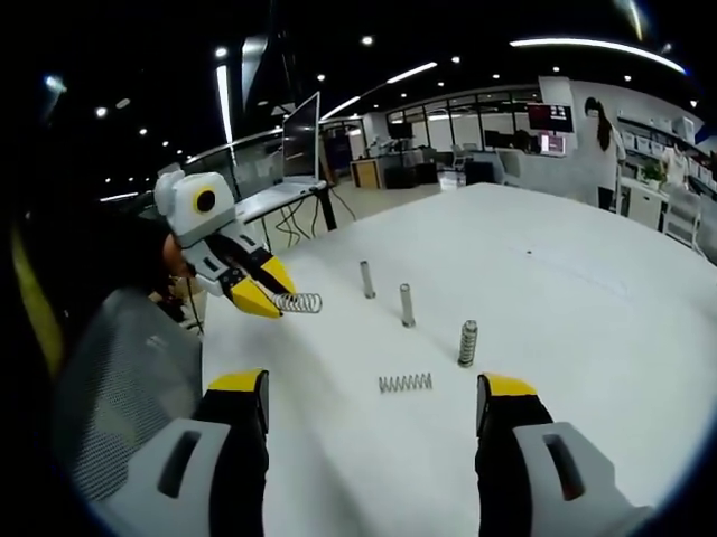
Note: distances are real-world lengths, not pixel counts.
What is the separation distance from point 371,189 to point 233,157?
358.1cm

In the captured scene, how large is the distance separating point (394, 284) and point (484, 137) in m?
5.164

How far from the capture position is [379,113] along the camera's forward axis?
5204 mm

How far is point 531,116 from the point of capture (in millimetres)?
2023

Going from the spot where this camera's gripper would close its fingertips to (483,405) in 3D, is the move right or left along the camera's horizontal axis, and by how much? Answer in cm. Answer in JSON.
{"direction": "right", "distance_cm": 4.5}

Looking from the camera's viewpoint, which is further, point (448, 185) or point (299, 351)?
point (448, 185)

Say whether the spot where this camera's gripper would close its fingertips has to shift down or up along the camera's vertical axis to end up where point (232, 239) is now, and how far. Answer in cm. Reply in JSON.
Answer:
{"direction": "up", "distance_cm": 9.7}

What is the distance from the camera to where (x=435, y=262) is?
417 mm

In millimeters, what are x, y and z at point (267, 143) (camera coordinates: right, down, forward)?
(-2496, -3182, 4813)

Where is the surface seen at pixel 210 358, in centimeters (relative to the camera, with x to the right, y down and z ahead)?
(-24.1, 13.0, 28.4)

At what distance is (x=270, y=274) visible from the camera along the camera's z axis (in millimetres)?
201

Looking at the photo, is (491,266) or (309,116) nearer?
(491,266)

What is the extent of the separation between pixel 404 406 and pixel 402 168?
4941mm

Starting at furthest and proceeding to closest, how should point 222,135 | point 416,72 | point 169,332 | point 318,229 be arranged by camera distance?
point 222,135, point 416,72, point 318,229, point 169,332

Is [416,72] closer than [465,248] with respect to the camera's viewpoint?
No

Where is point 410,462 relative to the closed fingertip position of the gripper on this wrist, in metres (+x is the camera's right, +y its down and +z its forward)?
(0.030, 0.092, 0.019)

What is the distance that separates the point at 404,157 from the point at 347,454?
17.050 feet

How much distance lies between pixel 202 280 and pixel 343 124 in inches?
256.20

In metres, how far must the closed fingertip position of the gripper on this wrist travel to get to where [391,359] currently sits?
0.130

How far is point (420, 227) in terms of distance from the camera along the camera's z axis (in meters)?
0.583

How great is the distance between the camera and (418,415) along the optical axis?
183 millimetres

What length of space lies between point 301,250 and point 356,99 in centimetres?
568.7

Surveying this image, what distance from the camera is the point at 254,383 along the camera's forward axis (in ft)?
0.284

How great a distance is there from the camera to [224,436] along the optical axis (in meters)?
0.052

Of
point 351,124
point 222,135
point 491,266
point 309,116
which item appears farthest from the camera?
point 351,124

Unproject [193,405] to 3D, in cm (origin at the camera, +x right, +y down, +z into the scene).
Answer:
(-23.6, 17.9, 21.5)

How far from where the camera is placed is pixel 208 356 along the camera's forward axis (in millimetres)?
289
